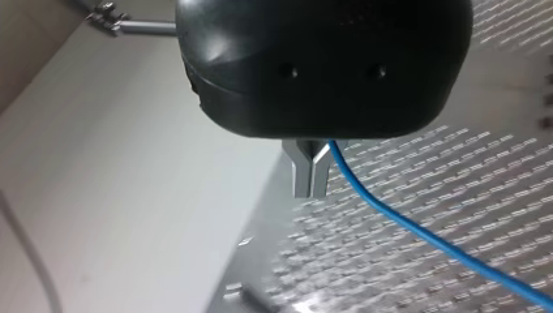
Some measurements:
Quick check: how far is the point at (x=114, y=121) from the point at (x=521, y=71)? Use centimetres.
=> ~54.0 centimetres
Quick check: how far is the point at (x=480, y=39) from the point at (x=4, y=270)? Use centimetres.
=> ~65.2 centimetres
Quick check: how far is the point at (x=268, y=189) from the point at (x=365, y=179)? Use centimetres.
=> ~10.8 centimetres
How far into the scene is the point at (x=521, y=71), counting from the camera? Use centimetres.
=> ~42.4 centimetres
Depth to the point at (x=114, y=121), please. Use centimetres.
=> ~60.2 centimetres
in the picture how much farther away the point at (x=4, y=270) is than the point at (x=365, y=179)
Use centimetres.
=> ~9.6 centimetres
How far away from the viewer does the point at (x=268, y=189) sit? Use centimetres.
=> ~44.2 centimetres
